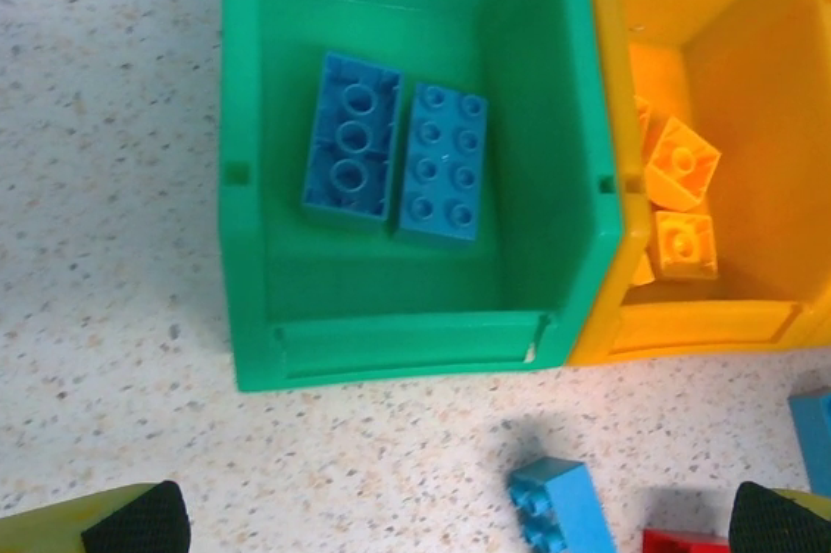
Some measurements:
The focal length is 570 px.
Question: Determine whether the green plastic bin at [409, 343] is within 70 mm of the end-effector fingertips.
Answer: no

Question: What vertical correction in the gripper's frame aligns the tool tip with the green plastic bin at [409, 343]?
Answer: down by 28 mm

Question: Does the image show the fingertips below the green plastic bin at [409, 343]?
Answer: yes

